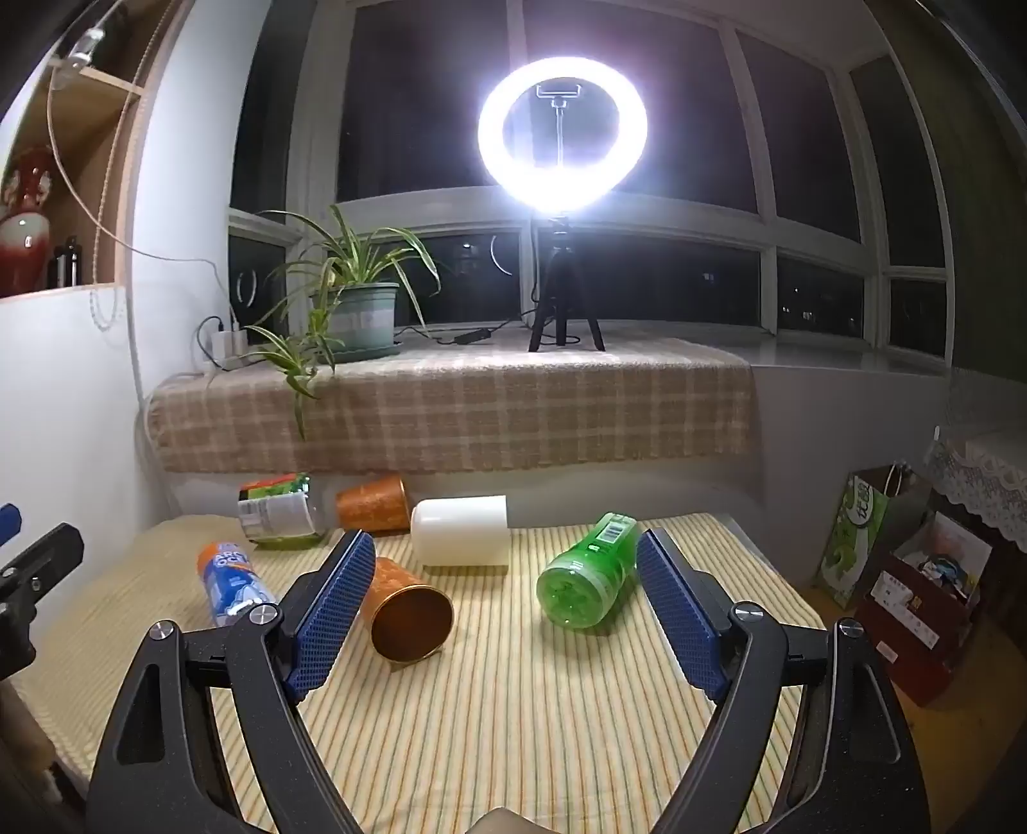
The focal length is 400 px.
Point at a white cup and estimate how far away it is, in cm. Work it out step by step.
Pixel: (450, 531)
Endpoints: (411, 535), (508, 530)
Apparent span = √((508 - 411)² + (535 - 530)²) = 97 px
Real span ≈ 9.5 cm
Depth = focal length × real span / apparent span = 400 × 9.5 / 97 = 39.2 cm
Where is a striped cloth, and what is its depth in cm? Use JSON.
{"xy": [572, 731], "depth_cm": 20.5}
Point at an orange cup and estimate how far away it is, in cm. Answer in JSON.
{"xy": [376, 508], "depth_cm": 43.2}
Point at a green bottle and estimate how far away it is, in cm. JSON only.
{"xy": [579, 586], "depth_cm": 28.9}
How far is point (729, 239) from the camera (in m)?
1.091
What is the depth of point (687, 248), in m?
1.128
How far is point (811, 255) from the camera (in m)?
1.071
